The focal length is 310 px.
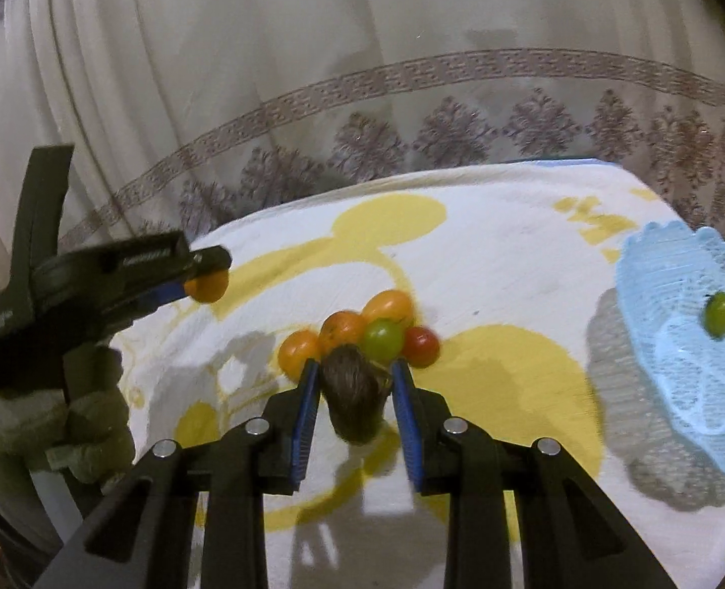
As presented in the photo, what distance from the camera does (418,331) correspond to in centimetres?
21.6

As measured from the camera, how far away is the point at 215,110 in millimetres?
439

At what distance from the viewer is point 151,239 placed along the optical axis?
0.119m

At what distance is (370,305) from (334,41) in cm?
41.1

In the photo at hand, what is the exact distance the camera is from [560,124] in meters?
0.383

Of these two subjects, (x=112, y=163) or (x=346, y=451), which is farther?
(x=112, y=163)

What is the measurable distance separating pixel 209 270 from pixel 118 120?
0.486m

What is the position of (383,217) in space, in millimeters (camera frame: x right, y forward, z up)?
(27, 389, 98)

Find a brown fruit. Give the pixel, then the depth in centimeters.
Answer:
[355,399], 11.1 centimeters

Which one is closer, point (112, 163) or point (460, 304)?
point (460, 304)

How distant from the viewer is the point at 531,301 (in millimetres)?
224

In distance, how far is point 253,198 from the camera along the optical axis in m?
0.571

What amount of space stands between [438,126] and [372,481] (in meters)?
0.480

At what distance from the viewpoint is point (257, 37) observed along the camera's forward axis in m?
0.342

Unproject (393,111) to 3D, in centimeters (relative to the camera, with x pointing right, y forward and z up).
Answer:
(5.1, 43.2, 29.1)

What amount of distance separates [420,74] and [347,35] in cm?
12.7

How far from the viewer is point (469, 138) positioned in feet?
1.450
